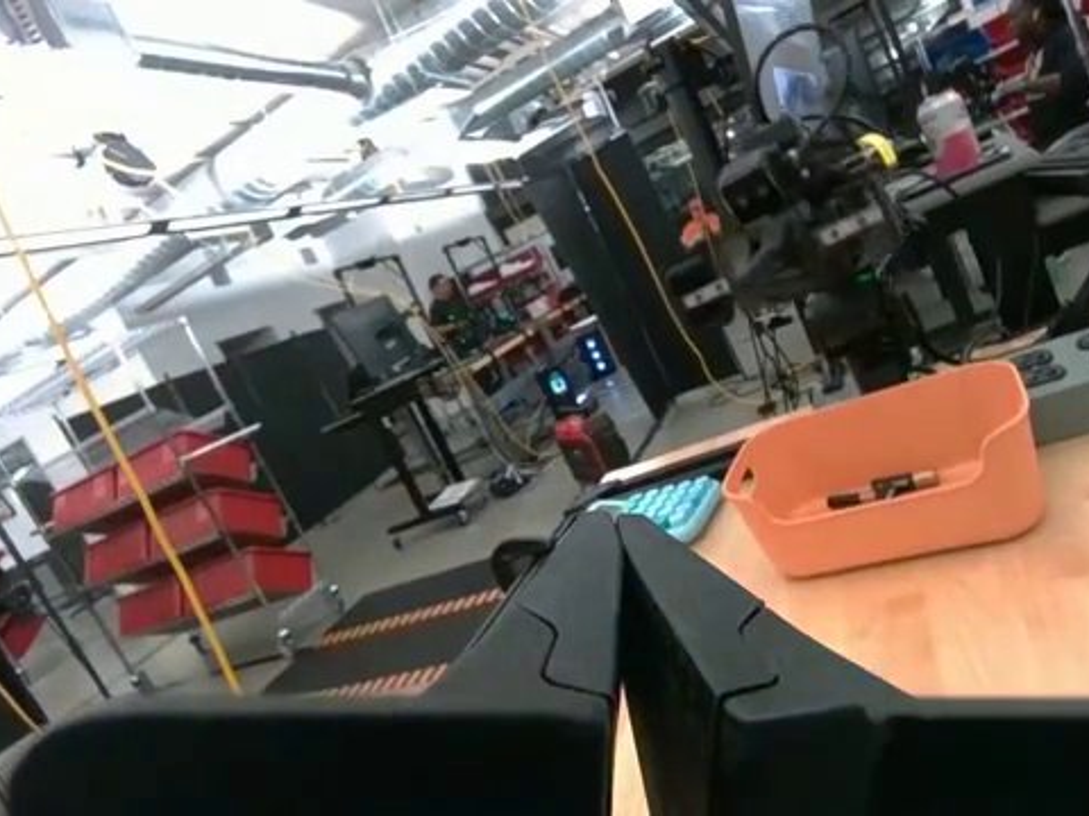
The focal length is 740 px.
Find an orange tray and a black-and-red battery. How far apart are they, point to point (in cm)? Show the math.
Orange tray: pixel (947, 422), depth ≈ 55.9 cm
Black-and-red battery: pixel (593, 445), depth ≈ 352.4 cm
Difference in the image plane ≈ 20.1 cm
Depth difference = 352.4 - 55.9 = 296.5 cm
Total distance = sqrt(difference in the image plane^2 + depth difference^2) = sqrt(20.1^2 + 296.5^2) = 297.2 cm
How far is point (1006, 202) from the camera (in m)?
0.996
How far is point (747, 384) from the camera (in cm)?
352.7
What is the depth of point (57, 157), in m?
3.771
